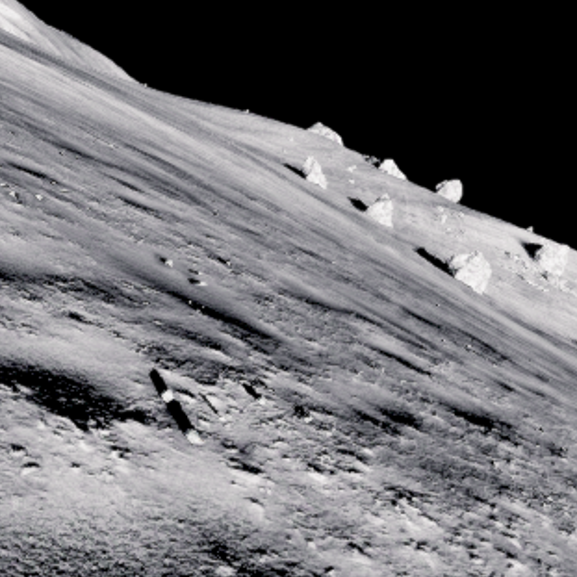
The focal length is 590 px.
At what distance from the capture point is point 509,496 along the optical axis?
331 centimetres

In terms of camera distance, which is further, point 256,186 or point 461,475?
point 256,186

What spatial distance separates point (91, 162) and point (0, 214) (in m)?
4.38

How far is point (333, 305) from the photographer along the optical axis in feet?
22.1

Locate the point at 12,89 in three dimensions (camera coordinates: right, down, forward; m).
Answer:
(-5.28, -3.69, 11.47)

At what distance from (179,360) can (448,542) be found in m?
1.45

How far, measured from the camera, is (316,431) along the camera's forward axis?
2805mm

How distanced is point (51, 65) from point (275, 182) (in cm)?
993

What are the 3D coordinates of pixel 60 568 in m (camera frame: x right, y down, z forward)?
(-0.57, 0.69, 1.32)

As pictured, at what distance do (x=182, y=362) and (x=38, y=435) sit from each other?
43.7 inches

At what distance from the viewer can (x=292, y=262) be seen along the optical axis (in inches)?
325

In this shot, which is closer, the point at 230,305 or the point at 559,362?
the point at 230,305

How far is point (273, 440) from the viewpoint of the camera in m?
2.52

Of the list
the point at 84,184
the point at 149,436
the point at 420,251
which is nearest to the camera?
the point at 149,436

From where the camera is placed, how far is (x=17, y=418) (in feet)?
6.01

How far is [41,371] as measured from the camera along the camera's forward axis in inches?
85.8

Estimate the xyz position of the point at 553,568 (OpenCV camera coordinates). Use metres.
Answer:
(1.16, 1.24, 2.62)

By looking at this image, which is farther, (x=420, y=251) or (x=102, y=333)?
(x=420, y=251)

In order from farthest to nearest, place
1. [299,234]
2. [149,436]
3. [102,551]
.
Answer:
[299,234] → [149,436] → [102,551]

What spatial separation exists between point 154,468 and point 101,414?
327 mm

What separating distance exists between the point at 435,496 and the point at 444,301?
13.8 metres

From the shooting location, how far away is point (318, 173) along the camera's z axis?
58414 millimetres

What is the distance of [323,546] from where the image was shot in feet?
6.37
